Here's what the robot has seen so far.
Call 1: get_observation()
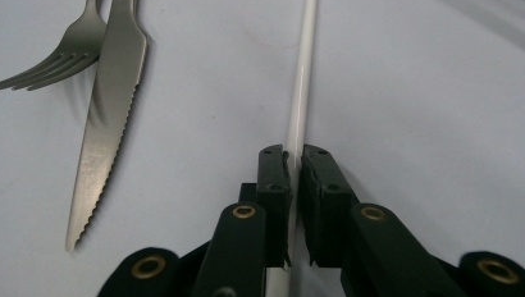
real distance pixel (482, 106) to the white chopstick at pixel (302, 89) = 7.7cm.
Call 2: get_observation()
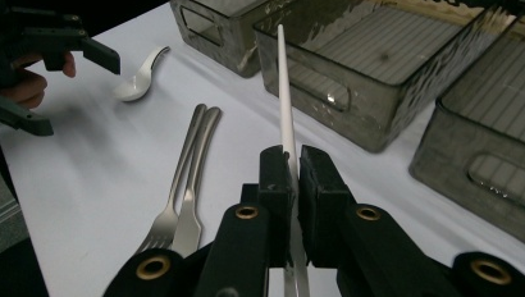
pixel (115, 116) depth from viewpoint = 33.1cm.
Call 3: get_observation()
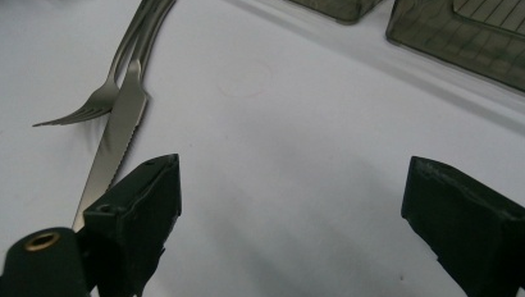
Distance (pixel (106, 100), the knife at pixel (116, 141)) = 4.0cm.
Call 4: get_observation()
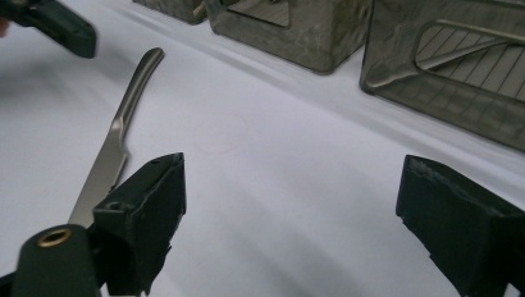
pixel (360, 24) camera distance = 22.1cm.
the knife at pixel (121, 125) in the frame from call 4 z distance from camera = 20.9cm.
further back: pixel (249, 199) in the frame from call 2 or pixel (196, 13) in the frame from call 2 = Pixel (196, 13) in the frame from call 2.
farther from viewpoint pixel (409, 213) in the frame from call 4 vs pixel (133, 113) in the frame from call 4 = Pixel (133, 113) in the frame from call 4.
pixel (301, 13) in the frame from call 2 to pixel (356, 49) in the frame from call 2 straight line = 8.7cm.
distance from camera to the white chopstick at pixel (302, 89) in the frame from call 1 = 11.9cm.
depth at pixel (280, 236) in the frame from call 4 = 13.9cm.
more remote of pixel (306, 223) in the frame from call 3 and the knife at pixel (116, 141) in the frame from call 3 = The knife at pixel (116, 141) in the frame from call 3.
